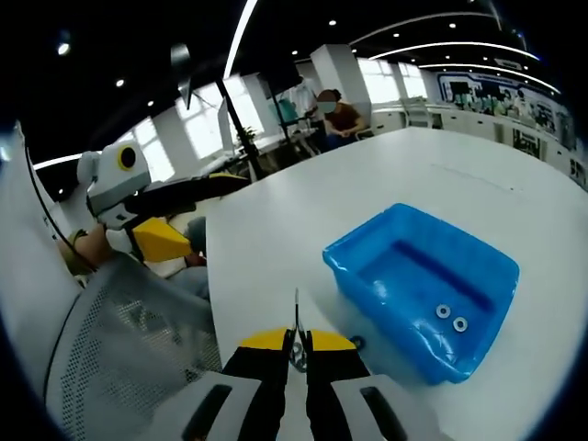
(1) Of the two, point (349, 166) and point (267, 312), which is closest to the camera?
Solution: point (267, 312)
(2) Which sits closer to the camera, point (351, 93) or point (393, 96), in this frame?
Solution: point (351, 93)
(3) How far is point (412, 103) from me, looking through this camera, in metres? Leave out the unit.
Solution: 1.84
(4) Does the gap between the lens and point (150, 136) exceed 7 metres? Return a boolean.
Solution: false
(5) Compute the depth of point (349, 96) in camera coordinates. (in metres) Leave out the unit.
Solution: 2.86
